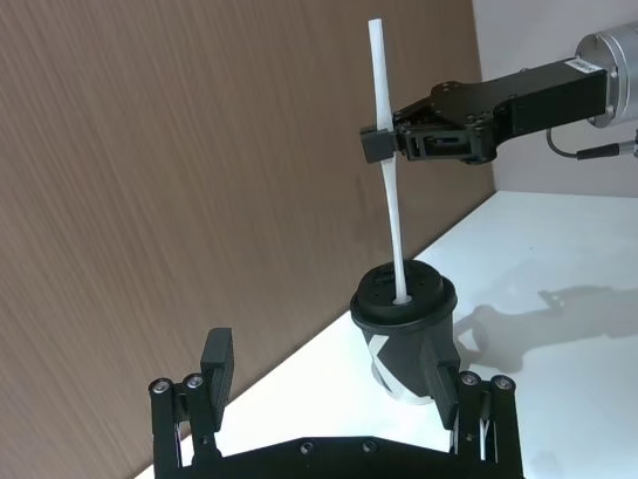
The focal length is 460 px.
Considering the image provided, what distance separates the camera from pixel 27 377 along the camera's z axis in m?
0.343

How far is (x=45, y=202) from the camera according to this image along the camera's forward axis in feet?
1.110

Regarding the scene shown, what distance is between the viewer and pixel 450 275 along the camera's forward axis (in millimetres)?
590

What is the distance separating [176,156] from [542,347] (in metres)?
0.380

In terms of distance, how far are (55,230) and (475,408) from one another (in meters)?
0.325

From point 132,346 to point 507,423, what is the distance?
0.338 m

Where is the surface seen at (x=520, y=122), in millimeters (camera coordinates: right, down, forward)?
(121, -70, 279)

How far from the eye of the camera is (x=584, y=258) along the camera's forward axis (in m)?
0.550

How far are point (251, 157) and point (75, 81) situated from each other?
167 mm

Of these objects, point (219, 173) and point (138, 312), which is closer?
point (138, 312)

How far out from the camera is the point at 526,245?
0.612m

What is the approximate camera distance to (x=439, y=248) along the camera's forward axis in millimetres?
666

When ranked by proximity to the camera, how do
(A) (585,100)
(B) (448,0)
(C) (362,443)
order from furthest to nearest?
(B) (448,0) > (A) (585,100) > (C) (362,443)

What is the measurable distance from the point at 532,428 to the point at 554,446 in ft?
0.072

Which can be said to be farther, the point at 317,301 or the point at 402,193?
the point at 402,193

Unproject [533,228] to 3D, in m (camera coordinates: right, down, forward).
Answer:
(0.299, -0.015, 0.647)

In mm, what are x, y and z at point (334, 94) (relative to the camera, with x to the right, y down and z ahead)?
(17, -164, 523)

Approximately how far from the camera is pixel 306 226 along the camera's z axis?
1.703ft

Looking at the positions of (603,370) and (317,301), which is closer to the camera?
(603,370)

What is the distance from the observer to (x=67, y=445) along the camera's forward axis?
0.369 metres

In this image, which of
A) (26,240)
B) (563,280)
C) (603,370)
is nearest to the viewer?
(26,240)

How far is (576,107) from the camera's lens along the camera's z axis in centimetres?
27.5
